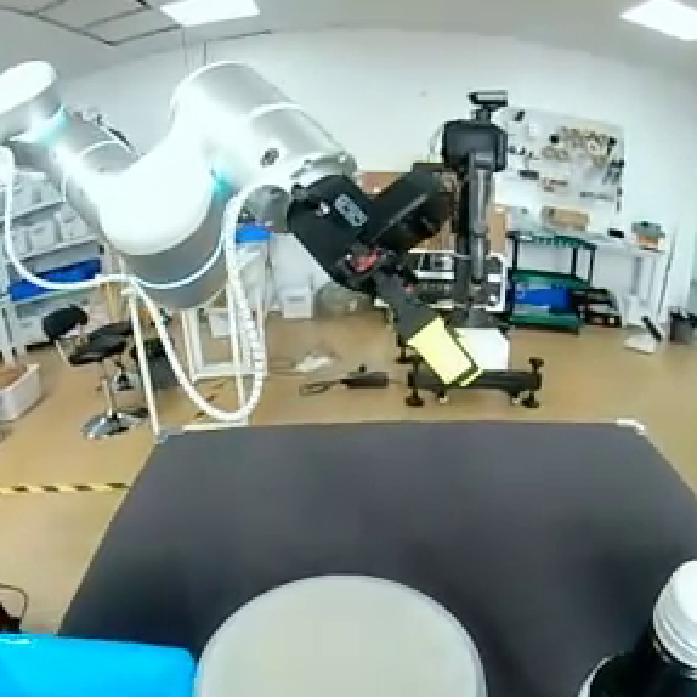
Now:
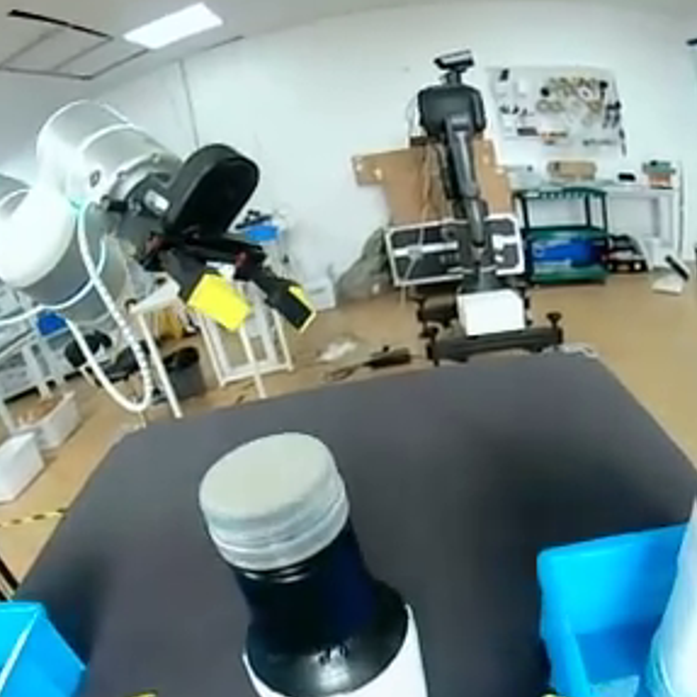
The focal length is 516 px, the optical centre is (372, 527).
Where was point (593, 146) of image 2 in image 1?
[589, 199]
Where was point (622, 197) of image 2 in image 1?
[610, 253]
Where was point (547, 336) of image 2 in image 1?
[526, 380]
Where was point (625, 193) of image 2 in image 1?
[613, 248]
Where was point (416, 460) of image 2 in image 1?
[516, 520]
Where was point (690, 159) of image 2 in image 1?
[683, 226]
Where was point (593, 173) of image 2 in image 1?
[585, 225]
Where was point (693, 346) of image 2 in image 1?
[661, 407]
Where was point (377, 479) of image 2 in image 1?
[485, 535]
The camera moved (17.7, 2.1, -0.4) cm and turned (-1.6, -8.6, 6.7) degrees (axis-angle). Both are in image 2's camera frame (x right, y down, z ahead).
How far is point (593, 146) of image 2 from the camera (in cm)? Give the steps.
In image 1: (589, 199)
Lens distortion: too large to triangulate
Depth ≈ 307.5 cm
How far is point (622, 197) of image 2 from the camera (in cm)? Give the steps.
In image 1: (610, 253)
Lens distortion: too large to triangulate
Depth ≈ 327.2 cm
